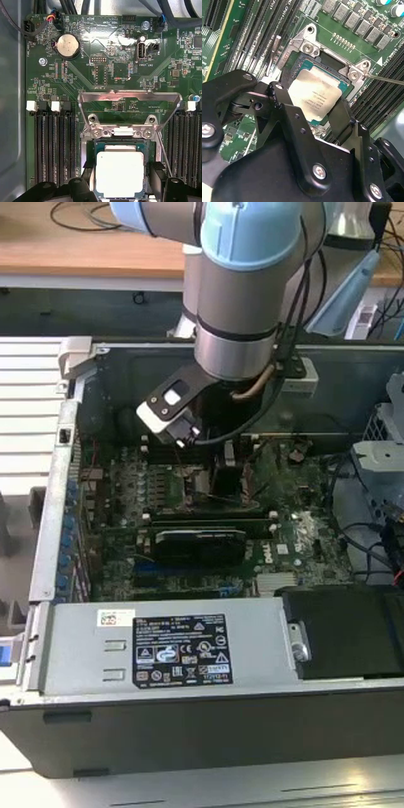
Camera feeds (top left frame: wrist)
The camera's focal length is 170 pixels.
Which is farther from the spot the photo was taken from, pixel 73,181 or the motherboard socket at 119,134? Reply in plain English.
I'd go with the motherboard socket at 119,134.
distance from camera to the cpu at 120,174? Reply in plain English.
14.4 centimetres, roughly.
I'm wondering how far the circuit board at 75,67 is from the motherboard socket at 119,134. Reply in plain English.
Best guess: 7.4 centimetres.
how far is it pixel 149,7 to the cpu at 120,174
Reply in plain English.
Looks like 16.4 centimetres.
How far off is pixel 106,133 from whoever took this picture? Reply in plain English.
The depth is 15.3 centimetres.
